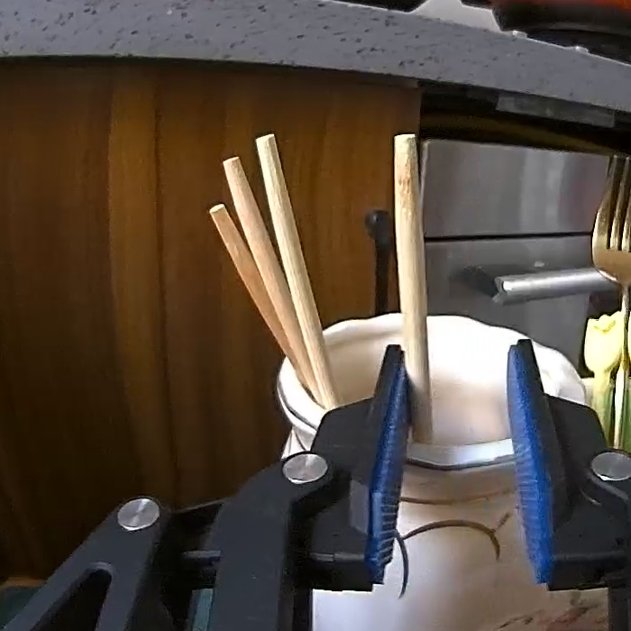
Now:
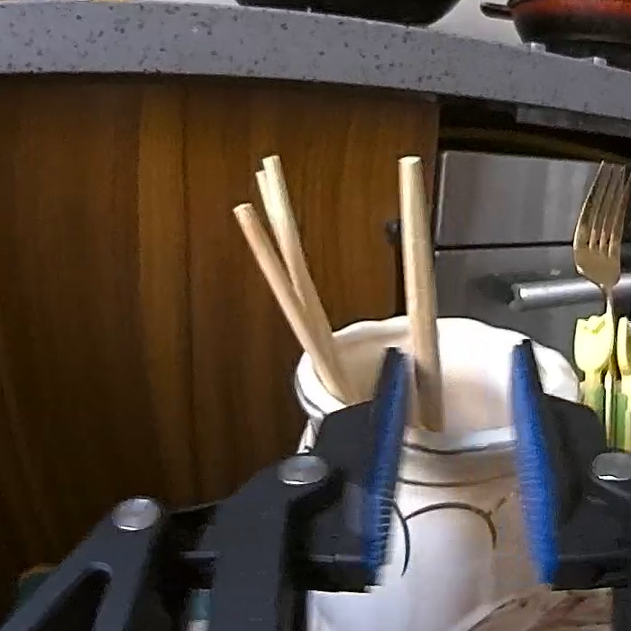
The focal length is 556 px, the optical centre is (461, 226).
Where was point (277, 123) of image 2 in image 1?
[254, 110]
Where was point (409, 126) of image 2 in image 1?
[390, 113]
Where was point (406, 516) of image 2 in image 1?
[403, 535]
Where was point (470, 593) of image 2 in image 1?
[471, 610]
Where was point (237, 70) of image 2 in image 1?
[213, 54]
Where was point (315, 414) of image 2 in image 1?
[302, 424]
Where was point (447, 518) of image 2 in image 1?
[447, 537]
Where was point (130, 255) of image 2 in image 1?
[101, 249]
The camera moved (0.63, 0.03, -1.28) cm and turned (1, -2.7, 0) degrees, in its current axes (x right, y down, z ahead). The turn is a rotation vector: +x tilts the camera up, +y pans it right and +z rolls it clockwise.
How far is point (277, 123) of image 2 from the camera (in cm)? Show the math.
In image 1: (254, 110)
Lens distortion: too large to triangulate
Estimated depth ≈ 35.5 cm
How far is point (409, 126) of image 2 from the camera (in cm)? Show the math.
In image 1: (390, 113)
Lens distortion: small
Without the rotation = (390, 113) rotated by (-1, 2.7, 0) degrees = (417, 124)
Parallax in x = 417 - 409 = 8 px, too small to triangulate
Estimated depth ≈ 40.7 cm
